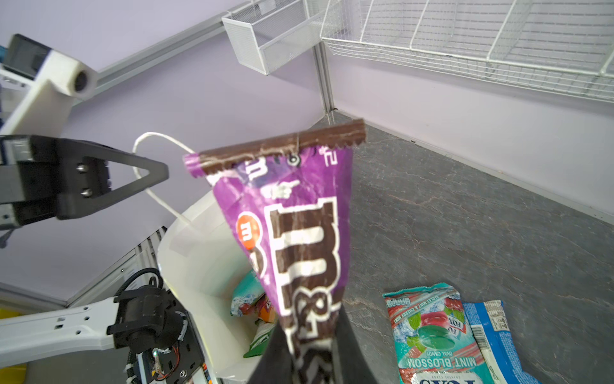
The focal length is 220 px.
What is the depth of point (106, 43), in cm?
42.5
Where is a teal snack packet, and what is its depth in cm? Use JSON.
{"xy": [438, 349], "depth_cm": 33.7}
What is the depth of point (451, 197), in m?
0.516
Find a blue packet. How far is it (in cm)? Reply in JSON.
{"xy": [484, 315], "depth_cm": 35.2}
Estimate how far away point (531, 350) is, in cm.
33.4
